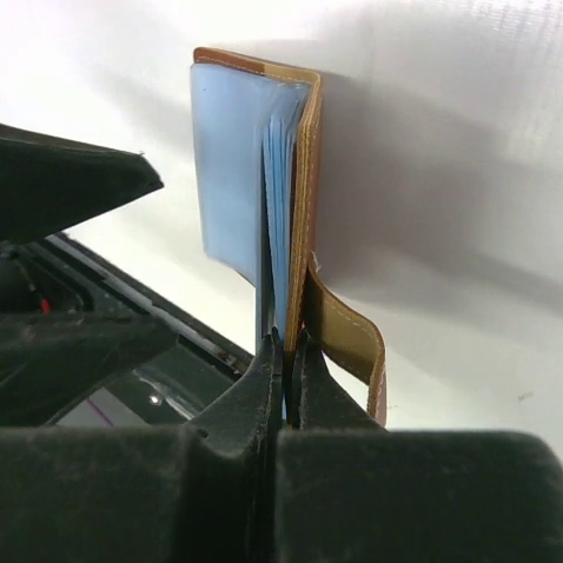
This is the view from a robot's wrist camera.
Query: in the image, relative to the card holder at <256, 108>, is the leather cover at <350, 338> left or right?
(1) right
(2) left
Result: (1)
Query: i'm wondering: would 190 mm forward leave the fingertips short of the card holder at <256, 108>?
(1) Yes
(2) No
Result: (2)
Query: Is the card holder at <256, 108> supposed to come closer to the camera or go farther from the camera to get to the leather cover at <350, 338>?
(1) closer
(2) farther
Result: (1)
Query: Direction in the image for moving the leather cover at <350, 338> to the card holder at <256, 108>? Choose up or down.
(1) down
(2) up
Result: (2)
